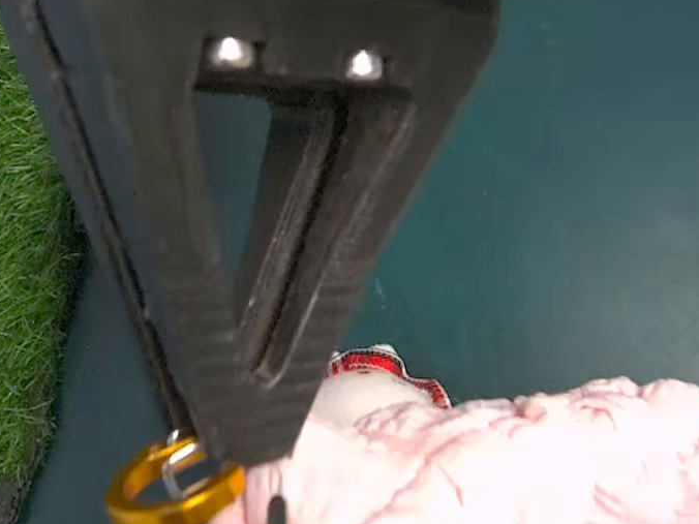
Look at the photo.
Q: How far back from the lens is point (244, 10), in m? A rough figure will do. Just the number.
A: 0.08
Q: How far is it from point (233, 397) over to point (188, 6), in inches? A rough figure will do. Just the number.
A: 2
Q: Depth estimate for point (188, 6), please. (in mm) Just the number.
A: 81
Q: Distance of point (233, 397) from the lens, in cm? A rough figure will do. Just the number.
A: 10
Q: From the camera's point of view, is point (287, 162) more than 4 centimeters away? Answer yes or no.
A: yes
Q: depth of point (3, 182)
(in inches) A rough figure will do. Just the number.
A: 12
